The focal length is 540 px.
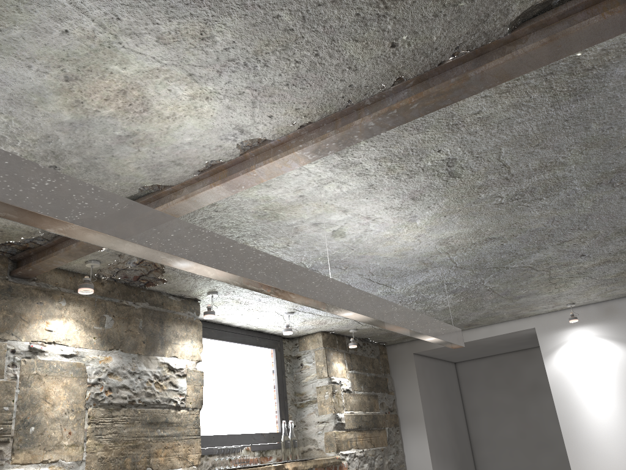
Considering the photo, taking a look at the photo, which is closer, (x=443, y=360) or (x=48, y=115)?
(x=48, y=115)

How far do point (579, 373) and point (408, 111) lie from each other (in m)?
4.27

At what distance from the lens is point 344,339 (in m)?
5.26

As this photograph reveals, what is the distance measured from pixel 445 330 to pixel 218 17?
230cm

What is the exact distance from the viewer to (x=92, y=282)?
301 cm

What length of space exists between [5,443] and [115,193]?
125cm

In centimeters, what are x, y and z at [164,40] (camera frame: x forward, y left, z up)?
(142, 39, 51)

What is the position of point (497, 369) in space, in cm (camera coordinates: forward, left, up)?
(668, -227, -166)

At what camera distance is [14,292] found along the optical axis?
262 centimetres

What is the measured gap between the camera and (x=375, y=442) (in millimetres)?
5195

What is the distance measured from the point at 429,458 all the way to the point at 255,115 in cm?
478

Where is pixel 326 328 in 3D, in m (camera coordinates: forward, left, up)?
(4.93, -0.12, -0.85)

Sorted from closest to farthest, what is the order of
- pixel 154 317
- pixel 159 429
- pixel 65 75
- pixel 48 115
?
pixel 65 75 → pixel 48 115 → pixel 159 429 → pixel 154 317

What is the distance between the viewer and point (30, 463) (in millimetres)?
2457

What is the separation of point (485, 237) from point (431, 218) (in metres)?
0.52

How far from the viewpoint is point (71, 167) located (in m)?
1.95

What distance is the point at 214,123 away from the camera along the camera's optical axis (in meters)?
1.79

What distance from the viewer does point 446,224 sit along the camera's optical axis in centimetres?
284

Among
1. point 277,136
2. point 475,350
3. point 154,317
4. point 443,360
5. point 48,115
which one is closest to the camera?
point 48,115

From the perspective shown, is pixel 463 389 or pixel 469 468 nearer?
pixel 469 468

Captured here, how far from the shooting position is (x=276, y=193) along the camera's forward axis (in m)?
2.30

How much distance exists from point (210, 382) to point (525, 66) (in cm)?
333

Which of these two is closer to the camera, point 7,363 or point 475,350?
point 7,363
